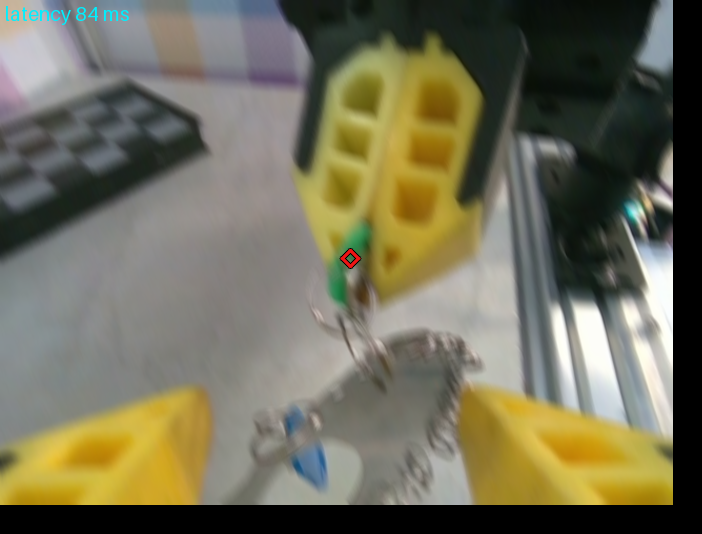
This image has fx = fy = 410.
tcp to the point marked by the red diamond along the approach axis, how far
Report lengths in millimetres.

24 millimeters.

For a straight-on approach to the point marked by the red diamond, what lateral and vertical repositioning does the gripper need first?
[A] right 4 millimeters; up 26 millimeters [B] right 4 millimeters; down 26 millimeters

[A] right 4 millimeters; up 26 millimeters

